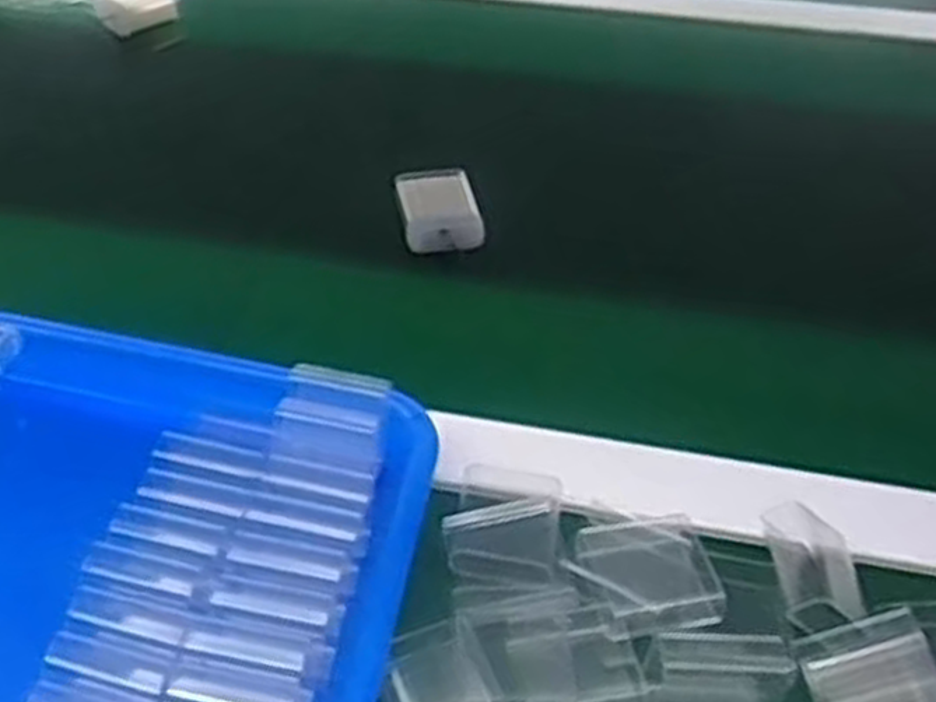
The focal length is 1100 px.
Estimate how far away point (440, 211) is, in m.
0.619
